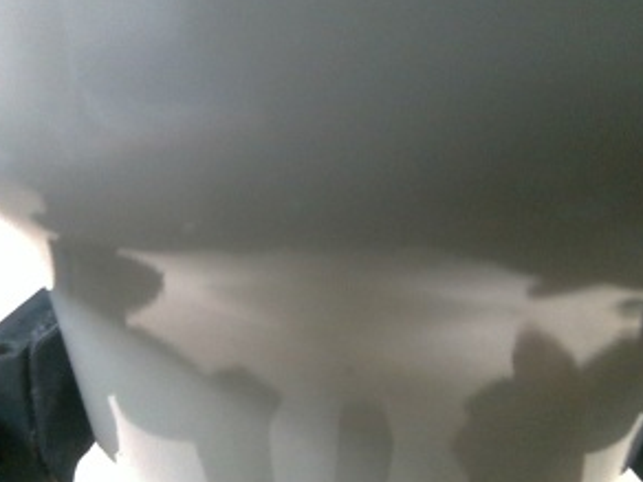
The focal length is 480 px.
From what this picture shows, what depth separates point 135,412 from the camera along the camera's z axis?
65 millimetres

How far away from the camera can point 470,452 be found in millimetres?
62

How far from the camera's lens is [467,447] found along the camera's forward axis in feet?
0.201

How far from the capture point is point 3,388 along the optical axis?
0.201ft

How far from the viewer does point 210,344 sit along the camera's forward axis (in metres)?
0.056

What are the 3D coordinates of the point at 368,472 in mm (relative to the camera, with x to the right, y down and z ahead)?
(6, 29, 61)

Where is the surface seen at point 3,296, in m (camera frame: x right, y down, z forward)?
(-0.222, 0.038, 0.320)

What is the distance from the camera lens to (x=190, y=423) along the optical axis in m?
0.062

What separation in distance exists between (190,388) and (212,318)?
0.46 inches

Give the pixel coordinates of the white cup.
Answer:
(357,260)

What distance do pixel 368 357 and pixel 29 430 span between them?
0.157ft

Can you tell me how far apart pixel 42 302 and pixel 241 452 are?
0.131ft

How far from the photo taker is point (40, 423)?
6.5cm

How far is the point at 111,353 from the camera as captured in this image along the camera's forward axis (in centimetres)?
6.1
